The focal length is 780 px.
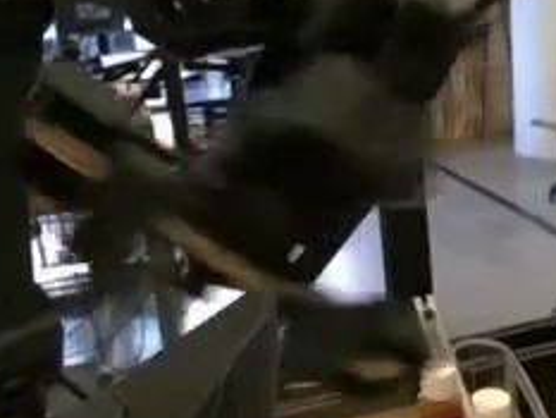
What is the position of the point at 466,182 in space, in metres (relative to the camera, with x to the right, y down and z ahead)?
(1.100, -0.153, 4.407)

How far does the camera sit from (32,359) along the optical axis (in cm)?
64.4

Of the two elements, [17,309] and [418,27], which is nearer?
[418,27]

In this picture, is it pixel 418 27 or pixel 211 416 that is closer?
pixel 211 416

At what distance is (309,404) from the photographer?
720 mm

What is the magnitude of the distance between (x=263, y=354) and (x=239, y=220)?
20.8 cm

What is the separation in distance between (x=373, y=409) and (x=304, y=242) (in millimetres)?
463

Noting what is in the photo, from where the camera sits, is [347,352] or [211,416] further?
[347,352]

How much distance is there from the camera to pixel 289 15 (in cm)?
33.5

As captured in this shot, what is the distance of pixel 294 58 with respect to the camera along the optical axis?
0.324m

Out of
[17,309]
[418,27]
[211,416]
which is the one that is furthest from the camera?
[17,309]

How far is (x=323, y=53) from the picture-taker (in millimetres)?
313

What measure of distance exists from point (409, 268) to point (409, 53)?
0.424m

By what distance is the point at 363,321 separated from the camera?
0.301m

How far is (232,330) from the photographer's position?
3.58 inches

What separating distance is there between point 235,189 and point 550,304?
2.738 meters

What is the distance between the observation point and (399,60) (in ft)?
0.963

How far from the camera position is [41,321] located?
2.102ft

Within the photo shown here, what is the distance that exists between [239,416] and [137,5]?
32.0cm

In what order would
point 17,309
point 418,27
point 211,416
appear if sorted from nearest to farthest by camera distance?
point 211,416
point 418,27
point 17,309

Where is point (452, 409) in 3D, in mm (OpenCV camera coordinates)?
(133, 152, 579)

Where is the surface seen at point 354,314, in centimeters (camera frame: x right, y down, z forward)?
(3.0, 4.1, 29.9)

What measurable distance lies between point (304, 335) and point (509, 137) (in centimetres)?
520.0
